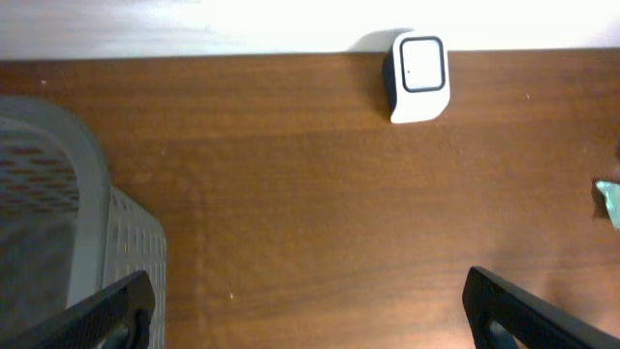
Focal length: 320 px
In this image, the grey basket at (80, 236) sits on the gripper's left.
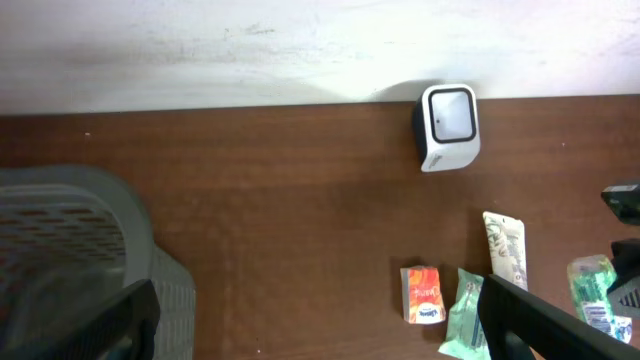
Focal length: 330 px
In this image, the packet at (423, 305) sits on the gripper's right.
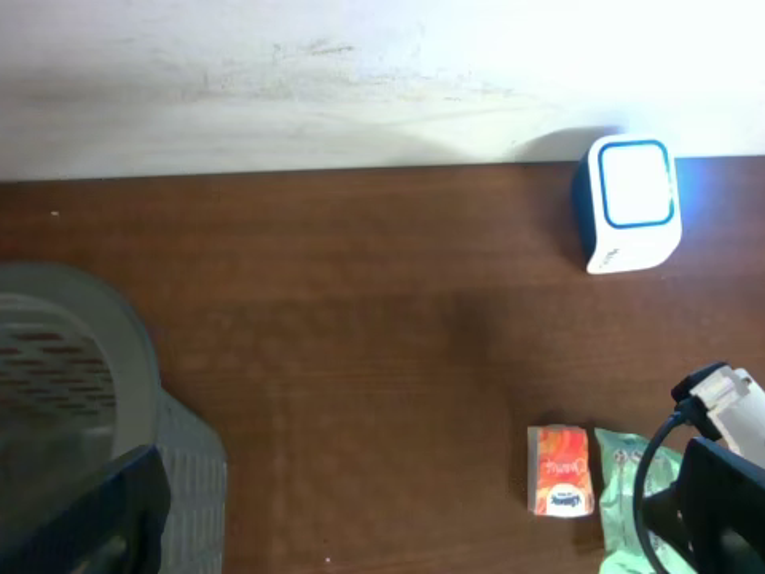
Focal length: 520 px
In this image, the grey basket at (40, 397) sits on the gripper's left.
